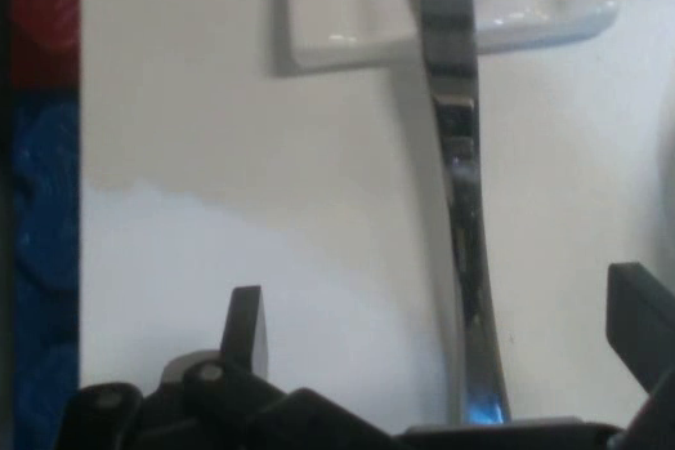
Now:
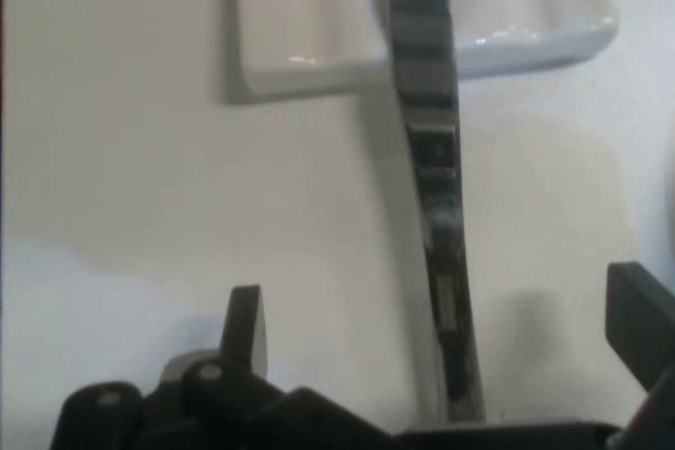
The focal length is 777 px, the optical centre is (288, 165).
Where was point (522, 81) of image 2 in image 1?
[534, 57]
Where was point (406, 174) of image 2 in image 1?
[431, 138]
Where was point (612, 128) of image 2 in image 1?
[613, 98]
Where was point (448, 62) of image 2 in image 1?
[470, 40]
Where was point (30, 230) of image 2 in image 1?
[106, 183]
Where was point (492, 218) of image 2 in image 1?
[506, 176]
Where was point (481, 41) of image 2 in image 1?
[499, 22]
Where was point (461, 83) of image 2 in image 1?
[481, 58]
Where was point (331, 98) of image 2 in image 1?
[367, 71]
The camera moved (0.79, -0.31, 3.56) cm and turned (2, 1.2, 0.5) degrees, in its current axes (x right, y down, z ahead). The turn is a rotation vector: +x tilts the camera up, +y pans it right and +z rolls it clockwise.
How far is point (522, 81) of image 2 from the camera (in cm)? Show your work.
Same point in image 1: (534, 57)
Lens distortion: small
With the camera's turn undone = (534, 57) rotated by (-2, -1.2, -0.5) degrees = (514, 83)
Disparity in x = 514 − 522 = -8 px, too small to triangulate
Depth by eye ≈ 22.7 cm
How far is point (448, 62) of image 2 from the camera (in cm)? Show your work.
Same point in image 1: (470, 40)
Lens distortion: small
With the camera's turn undone = (470, 40) rotated by (-2, -1.2, -0.5) degrees = (451, 67)
Disparity in y = 67 − 62 = 5 px, too small to triangulate
Depth by eye ≈ 21.1 cm
